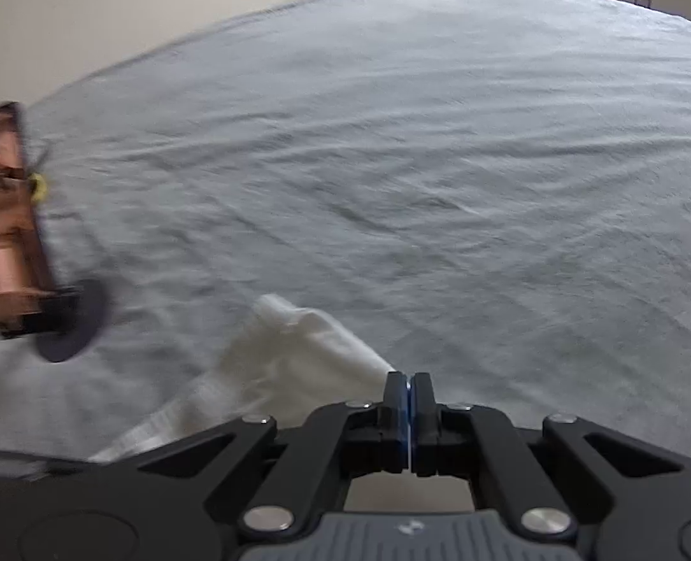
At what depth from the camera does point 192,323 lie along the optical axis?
1.083 feet

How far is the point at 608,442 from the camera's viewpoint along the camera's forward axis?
7.3cm

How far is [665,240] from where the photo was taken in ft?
1.065

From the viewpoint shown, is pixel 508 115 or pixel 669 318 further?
pixel 508 115

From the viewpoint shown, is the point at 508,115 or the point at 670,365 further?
the point at 508,115

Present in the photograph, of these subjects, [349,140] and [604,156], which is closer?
[604,156]

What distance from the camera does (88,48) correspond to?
1.310m

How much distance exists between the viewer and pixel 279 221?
0.405 meters

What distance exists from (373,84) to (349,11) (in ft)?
1.589

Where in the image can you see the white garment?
(289, 348)

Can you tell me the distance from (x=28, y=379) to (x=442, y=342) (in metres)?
0.321

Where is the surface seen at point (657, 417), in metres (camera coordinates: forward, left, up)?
(0.224, -0.178, -0.082)

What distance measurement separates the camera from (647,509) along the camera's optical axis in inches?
2.03

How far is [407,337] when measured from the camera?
0.974ft

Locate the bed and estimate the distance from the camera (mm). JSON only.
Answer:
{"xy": [467, 165], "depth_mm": 430}

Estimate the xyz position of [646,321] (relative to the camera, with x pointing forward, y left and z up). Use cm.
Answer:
(27.3, -20.1, -2.9)

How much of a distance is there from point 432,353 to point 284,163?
27.5 centimetres

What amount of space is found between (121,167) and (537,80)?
1.831ft

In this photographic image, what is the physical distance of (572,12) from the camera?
877 millimetres
